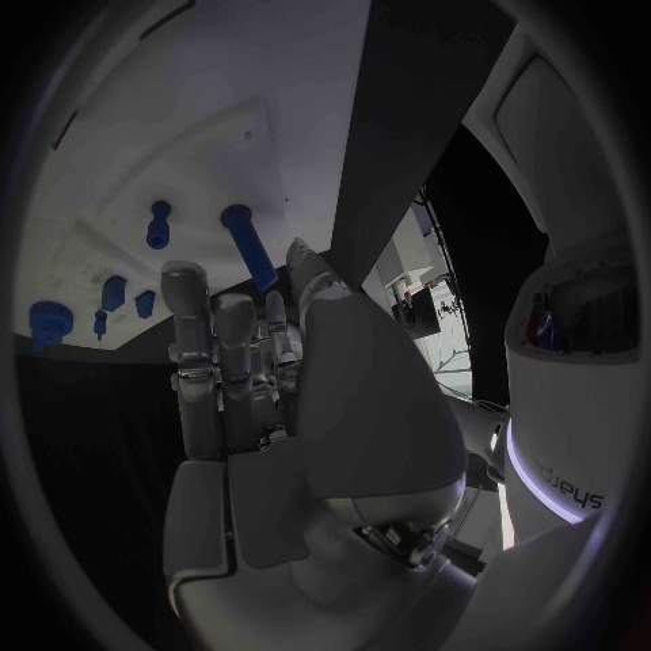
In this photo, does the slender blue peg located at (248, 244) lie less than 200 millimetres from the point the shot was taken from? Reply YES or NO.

YES

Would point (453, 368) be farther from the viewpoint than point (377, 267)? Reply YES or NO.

YES

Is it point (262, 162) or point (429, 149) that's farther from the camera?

Point (429, 149)

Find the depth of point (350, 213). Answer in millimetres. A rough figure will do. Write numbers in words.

One hundred seventy-four millimetres

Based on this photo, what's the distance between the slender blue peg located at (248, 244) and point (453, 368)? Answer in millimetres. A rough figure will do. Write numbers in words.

Three thousand nine hundred forty-eight millimetres

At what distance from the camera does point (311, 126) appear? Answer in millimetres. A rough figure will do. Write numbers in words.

Eighty-one millimetres

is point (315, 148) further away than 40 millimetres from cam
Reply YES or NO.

YES

